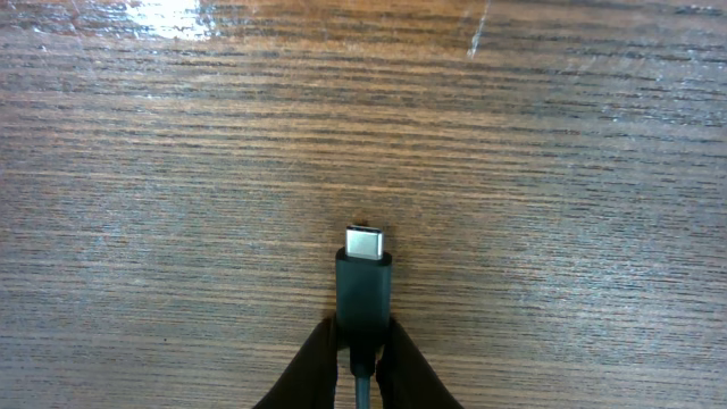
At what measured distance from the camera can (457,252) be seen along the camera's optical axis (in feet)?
0.271

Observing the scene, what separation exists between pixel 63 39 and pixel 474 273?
0.306 ft

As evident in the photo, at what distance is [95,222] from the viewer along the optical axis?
8.2 cm

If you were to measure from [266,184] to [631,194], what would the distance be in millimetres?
75

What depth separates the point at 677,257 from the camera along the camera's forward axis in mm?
81

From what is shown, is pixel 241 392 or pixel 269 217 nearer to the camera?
pixel 269 217

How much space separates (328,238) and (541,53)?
2.13 inches

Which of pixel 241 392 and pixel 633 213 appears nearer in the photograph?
pixel 633 213

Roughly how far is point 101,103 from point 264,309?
0.187ft

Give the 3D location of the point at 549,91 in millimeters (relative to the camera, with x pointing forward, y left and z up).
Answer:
(66, -34, 20)

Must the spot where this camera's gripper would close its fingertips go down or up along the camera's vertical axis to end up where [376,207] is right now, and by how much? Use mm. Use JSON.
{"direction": "up", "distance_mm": 34}

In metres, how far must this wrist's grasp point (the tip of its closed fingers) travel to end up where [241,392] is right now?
0.042

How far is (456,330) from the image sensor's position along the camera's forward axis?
3.67 inches

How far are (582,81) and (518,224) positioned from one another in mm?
30

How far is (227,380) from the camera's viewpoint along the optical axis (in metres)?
0.105

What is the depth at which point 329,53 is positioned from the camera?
65 mm

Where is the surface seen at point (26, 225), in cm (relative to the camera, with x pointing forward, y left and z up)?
(8.3, 7.6, -0.5)

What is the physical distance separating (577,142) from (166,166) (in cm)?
8.2

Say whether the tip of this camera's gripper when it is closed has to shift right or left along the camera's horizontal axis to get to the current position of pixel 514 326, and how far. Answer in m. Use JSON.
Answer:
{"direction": "right", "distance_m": 0.039}

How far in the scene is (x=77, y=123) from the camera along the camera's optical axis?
0.072 meters

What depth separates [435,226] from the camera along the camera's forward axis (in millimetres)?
80

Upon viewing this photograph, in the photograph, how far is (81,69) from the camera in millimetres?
67

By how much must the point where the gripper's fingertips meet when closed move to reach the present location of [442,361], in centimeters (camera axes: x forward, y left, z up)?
(0.4, -2.2, -0.8)

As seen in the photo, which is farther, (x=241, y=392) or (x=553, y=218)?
(x=241, y=392)

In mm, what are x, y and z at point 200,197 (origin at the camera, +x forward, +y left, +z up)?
(78, 34, 1)
